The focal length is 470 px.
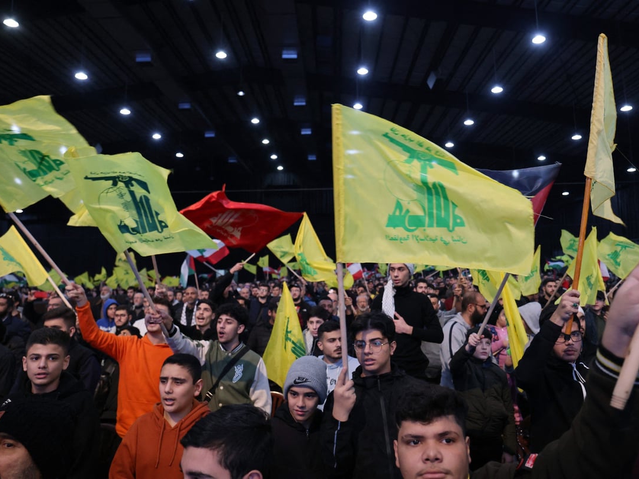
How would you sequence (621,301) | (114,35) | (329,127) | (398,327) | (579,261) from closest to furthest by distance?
(621,301)
(579,261)
(398,327)
(114,35)
(329,127)

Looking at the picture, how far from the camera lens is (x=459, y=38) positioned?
10.3 m

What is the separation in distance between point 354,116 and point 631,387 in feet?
5.69

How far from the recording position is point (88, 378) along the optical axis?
13.1 ft

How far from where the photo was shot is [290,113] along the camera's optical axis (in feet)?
52.7

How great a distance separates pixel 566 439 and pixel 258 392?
2.49m

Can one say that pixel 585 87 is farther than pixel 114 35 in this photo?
Yes

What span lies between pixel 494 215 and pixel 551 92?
12474mm

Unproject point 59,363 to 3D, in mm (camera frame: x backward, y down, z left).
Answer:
(-2984, 776, 1627)

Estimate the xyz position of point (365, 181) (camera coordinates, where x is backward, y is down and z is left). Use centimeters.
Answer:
(-235, -29, -23)

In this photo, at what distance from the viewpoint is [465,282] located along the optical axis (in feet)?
23.3

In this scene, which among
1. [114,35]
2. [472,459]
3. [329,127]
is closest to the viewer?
[472,459]

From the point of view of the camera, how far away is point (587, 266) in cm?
503

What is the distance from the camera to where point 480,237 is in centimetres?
235

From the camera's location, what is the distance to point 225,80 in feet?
42.4

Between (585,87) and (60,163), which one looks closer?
(60,163)

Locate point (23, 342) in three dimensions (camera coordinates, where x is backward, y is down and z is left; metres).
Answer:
(-5.07, 1.09, 3.14)

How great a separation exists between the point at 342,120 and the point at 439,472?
5.33ft

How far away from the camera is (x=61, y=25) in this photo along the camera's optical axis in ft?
32.2

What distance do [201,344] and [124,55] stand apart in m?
10.0

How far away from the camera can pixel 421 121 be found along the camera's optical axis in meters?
16.1

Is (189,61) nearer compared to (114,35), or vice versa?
(114,35)

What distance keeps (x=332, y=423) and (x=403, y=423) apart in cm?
51
